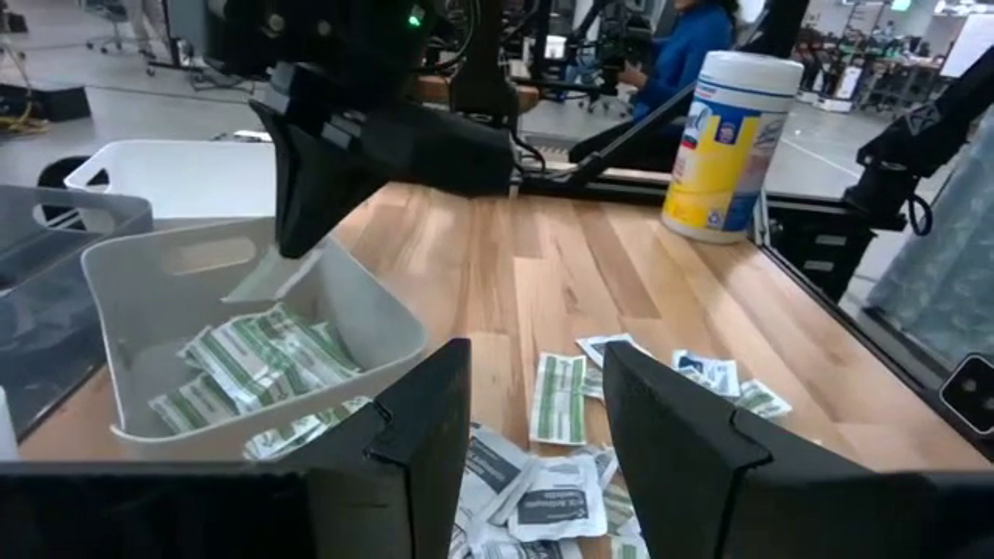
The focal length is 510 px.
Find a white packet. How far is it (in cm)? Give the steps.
Location: (561, 505)
Opposite edges: (518, 501), (602, 495)
Apparent size = √((602 − 518)² + (501 − 495)²) = 84 px
Real size ≈ 4.6 cm
Distance = focal length × real size / apparent size = 510 × 4.6 / 84 = 27.9 cm
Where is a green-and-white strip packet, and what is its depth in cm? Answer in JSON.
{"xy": [556, 427], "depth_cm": 32.3}
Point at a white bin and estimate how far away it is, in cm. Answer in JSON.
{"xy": [160, 280], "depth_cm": 32.7}
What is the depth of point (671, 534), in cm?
7.7
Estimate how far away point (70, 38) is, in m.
4.18
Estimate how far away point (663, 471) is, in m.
0.08
